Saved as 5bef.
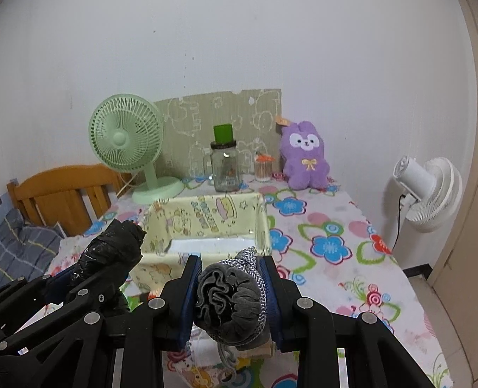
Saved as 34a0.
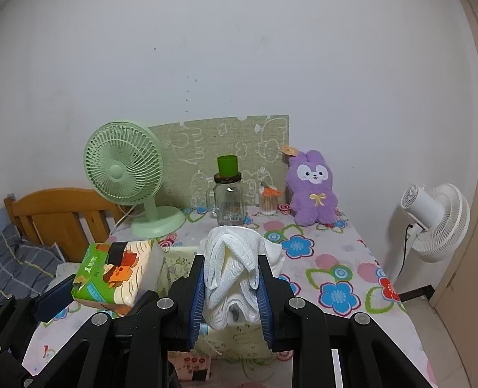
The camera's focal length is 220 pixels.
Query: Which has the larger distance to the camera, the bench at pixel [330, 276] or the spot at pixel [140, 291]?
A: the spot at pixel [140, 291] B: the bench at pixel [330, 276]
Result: B
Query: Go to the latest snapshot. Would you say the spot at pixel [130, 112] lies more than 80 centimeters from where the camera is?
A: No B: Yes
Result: A
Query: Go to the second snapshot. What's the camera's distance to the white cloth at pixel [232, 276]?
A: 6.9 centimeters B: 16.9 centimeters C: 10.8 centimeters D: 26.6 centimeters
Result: C
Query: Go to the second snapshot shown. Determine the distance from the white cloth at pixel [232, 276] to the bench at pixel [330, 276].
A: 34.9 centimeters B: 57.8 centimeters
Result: A
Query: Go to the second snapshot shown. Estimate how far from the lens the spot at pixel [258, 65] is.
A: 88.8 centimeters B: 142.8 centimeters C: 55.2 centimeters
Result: C
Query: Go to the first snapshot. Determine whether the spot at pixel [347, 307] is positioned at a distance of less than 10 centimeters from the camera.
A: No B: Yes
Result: A
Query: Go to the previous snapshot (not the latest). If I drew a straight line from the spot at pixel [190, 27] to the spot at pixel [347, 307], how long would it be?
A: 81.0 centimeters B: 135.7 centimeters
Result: A
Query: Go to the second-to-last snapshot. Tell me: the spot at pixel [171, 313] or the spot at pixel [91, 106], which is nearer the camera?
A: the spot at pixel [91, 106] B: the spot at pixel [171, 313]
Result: B
